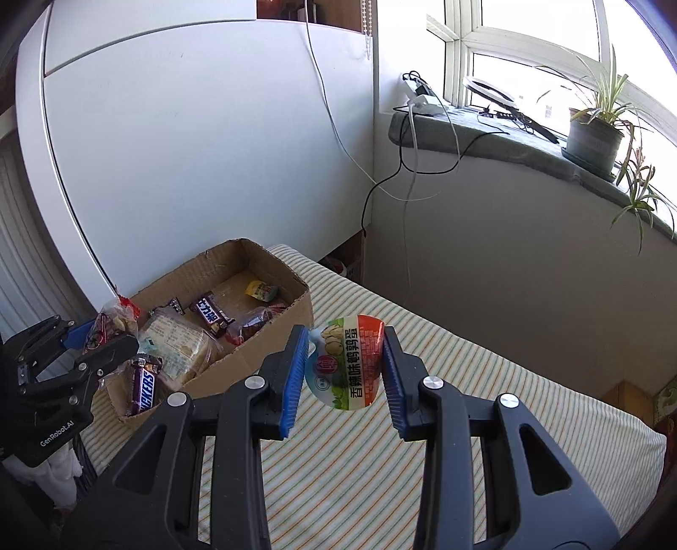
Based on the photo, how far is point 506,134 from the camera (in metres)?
0.415

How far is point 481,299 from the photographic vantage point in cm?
57.7

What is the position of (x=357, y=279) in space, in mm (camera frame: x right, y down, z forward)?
(60, 42, 879)

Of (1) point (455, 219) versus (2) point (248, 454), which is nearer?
(2) point (248, 454)

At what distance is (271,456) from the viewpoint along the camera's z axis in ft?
0.626

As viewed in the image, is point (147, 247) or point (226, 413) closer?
point (226, 413)

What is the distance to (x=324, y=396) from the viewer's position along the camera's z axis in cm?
10.5

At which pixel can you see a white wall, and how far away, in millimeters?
[190, 148], 281 millimeters

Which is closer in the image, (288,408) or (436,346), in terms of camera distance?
(288,408)

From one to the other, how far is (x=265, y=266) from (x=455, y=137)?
430 millimetres

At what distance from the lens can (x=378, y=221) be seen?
2.212 feet

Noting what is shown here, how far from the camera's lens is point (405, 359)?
0.091 m

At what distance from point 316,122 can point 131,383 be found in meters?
0.492

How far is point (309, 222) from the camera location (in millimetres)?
539

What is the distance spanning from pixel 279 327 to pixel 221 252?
0.556 feet

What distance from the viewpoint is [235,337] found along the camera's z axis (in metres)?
0.249

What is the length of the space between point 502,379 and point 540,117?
102.3 centimetres

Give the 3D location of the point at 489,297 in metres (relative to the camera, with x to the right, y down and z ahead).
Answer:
(0.365, 0.074, 0.559)

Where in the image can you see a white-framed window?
(529,55)

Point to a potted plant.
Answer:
(595, 138)
